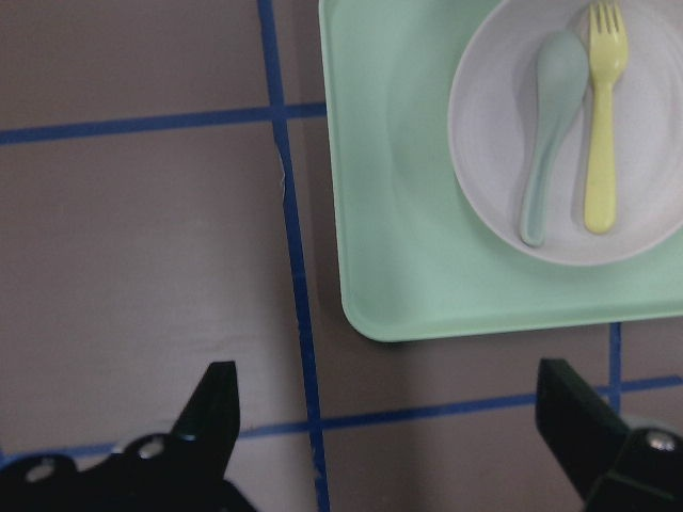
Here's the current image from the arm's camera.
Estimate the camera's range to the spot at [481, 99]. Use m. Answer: Its depth is about 0.340 m.
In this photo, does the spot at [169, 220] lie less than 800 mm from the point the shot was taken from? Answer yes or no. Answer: yes
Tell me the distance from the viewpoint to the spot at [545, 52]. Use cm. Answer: The camera is 32.8 cm from the spot at [545, 52].
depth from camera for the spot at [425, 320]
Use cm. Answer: Depth: 36.6 cm.
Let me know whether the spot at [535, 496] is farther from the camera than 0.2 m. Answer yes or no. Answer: yes
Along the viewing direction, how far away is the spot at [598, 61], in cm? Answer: Somewhere near 32.9 cm.
